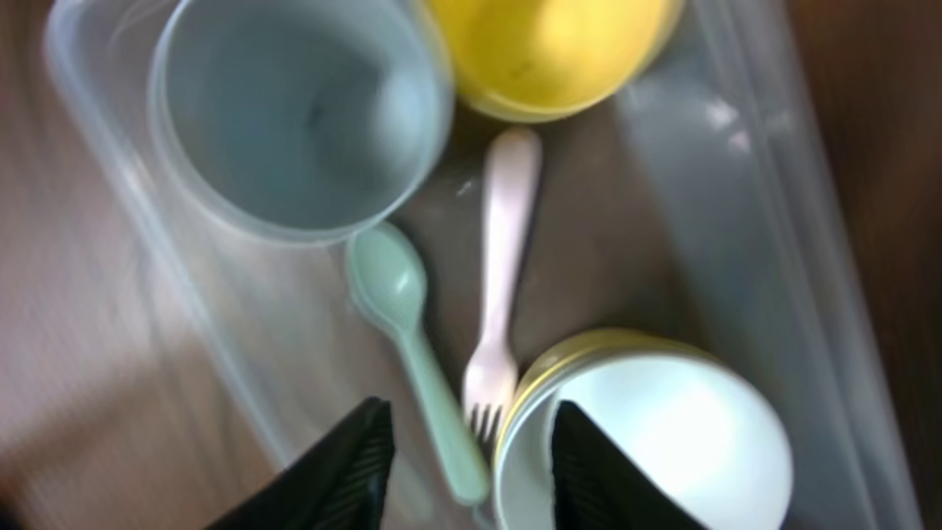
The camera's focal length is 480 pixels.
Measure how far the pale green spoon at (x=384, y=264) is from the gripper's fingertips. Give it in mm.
158 mm
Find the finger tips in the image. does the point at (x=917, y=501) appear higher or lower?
lower
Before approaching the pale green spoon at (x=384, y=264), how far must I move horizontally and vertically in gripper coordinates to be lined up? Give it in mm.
left by 43 mm, down by 31 mm
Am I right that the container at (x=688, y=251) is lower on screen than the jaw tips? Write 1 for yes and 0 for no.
0
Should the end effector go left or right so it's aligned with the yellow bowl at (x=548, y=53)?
right
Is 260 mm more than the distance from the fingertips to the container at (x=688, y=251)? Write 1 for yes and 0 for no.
1
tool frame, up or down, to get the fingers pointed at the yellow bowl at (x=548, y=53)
up
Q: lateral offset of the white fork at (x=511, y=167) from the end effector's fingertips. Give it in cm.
right by 2.0 cm
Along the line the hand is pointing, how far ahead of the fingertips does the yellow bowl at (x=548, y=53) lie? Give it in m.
0.139 m
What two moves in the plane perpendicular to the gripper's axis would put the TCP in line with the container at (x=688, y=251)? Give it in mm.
right by 112 mm, down by 25 mm
